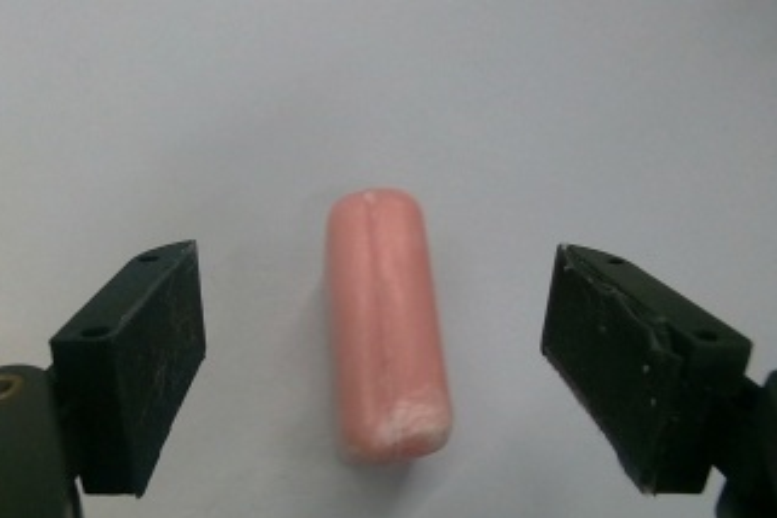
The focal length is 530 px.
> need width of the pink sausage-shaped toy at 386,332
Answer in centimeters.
Approximately 2.9 cm.
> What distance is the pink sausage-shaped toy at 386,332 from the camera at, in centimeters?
Approximately 13.9 cm.
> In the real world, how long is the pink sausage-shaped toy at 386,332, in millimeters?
Approximately 76 mm.
